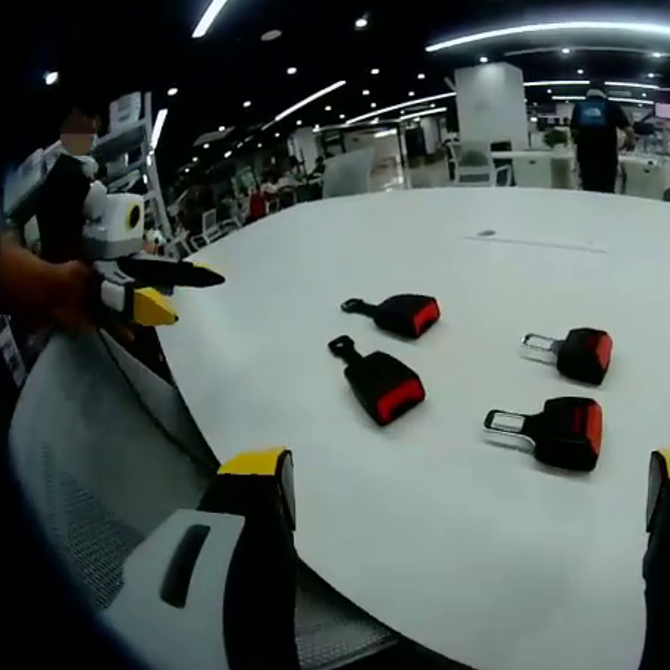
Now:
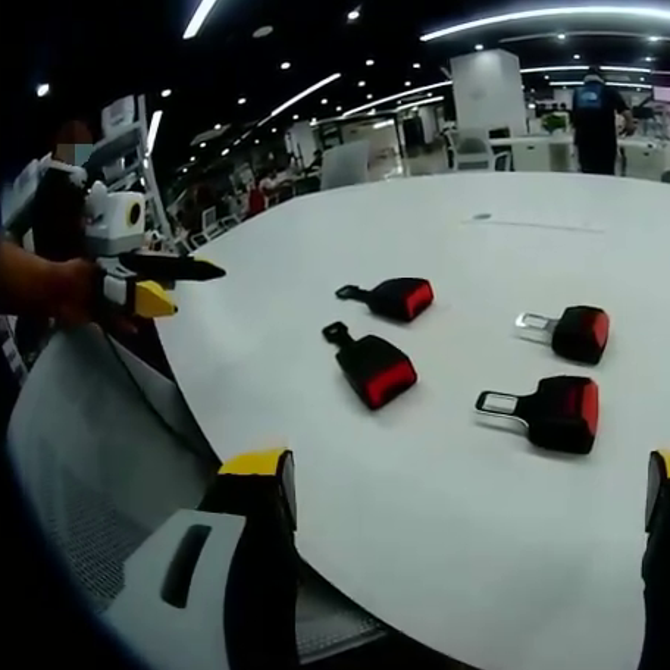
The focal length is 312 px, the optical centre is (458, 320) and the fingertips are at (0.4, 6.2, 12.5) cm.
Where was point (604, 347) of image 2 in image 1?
[607, 368]
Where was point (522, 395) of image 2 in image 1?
[529, 415]
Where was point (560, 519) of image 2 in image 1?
[564, 532]
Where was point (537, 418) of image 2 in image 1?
[544, 437]
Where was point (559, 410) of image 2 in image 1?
[564, 430]
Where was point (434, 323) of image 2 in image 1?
[440, 341]
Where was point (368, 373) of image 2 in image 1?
[376, 390]
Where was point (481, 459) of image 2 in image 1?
[489, 475]
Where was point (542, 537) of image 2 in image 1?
[547, 549]
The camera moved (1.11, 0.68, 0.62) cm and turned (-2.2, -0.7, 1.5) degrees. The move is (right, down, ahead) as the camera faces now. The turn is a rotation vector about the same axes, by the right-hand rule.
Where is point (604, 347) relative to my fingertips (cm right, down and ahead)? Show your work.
Match in image 1: (607, 368)
Lens distortion: too large to triangulate
Depth ~ 25.8 cm
Right of the camera ~ 13.2 cm
Down from the camera ~ 2.5 cm
From the fingertips = (right, down, depth) - fingertips = (13.2, 2.5, 25.8) - (0.4, 6.2, 12.5) = (12.8, -3.7, 13.3) cm
Is that point where the fingertips would close? no
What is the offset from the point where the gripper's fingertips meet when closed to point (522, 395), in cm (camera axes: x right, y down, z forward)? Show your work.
Match in image 1: (529, 415)
Lens distortion: too large to triangulate
Depth ~ 22.6 cm
Right of the camera ~ 4.8 cm
Down from the camera ~ 5.7 cm
From the fingertips = (right, down, depth) - fingertips = (4.8, 5.7, 22.6) - (0.4, 6.2, 12.5) = (4.4, -0.5, 10.1) cm
Is that point where the fingertips would close? no
